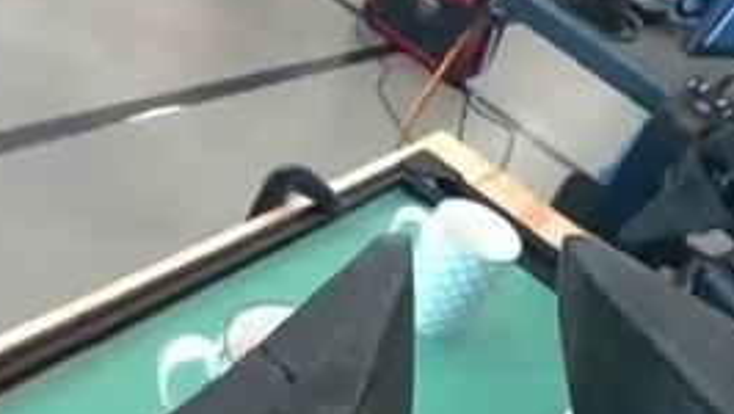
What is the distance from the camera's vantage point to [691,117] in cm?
67.4

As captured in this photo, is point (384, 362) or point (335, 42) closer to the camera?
point (384, 362)

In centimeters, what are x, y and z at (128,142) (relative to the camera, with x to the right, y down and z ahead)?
(-59.4, -16.7, 226.0)

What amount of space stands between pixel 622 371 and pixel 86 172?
2.144 m

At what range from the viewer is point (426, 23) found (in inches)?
127.25

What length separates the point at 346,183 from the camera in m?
0.924

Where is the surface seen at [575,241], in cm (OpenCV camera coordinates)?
(2.4, 0.4, 10.3)

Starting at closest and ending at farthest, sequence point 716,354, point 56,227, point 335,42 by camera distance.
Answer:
1. point 716,354
2. point 56,227
3. point 335,42

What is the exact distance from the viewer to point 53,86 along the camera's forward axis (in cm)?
232.9

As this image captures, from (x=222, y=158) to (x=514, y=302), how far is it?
1576 mm

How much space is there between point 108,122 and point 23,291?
635 millimetres

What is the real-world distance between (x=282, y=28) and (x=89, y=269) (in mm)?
1450

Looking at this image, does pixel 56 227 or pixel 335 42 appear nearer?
pixel 56 227

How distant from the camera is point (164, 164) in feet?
7.381

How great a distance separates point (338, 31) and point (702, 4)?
6.368 ft

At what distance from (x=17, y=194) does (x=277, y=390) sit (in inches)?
80.54

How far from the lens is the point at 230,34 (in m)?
2.910

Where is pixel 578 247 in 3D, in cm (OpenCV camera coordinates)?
(2.4, 0.4, 10.2)

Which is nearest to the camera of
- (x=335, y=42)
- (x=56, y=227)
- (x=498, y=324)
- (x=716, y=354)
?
(x=716, y=354)

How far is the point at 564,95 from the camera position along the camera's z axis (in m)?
3.364

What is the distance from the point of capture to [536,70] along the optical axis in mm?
3470

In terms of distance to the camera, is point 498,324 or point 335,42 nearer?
point 498,324

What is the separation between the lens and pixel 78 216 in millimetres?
1994
